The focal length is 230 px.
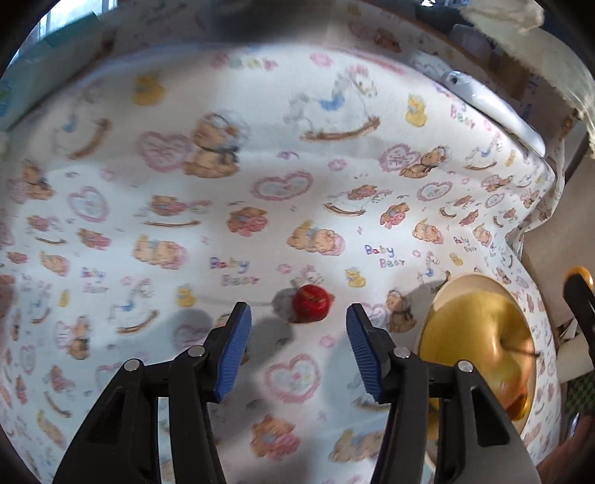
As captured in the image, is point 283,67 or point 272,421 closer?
point 283,67

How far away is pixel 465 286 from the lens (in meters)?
0.167

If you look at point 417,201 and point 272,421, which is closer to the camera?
point 272,421

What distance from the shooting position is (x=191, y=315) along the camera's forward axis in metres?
0.145

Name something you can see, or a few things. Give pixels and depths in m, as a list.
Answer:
- small red fruit (311, 303): 0.144 m
- bear-print cloth (260, 186): 0.128 m
- bowl (480, 277): 0.168 m
- yellow apple (480, 335): 0.084 m

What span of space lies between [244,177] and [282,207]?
1.88 inches

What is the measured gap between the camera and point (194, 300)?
0.151 m

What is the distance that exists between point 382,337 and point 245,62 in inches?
5.20

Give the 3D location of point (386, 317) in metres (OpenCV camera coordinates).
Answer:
(0.072, 0.055, 0.165)

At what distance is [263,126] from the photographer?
9.3 centimetres

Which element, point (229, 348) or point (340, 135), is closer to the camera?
point (229, 348)

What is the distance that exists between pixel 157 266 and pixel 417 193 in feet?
0.731

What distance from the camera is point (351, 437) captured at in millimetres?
111

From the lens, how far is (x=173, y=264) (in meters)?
0.163

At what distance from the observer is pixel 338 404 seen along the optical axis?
0.408 feet

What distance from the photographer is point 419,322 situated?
165 mm

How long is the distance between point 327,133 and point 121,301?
0.185 meters

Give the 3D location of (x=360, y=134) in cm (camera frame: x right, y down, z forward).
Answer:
(3.3, -5.8, 10.4)
